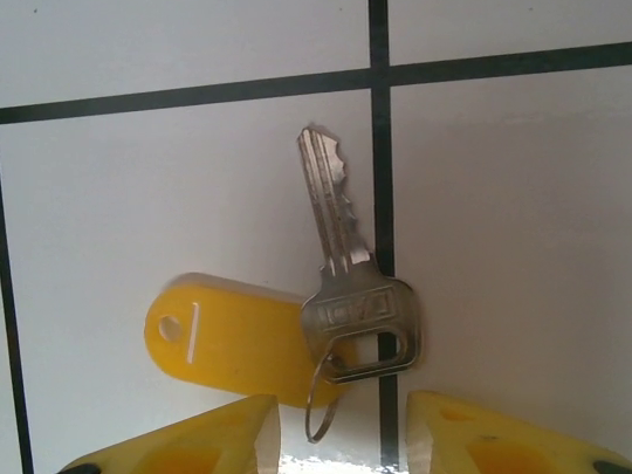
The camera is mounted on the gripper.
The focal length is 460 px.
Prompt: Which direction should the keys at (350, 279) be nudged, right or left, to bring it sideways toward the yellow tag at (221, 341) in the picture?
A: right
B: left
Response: B

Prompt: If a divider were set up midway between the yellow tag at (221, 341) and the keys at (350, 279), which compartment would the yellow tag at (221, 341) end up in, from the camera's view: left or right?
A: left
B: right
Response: A

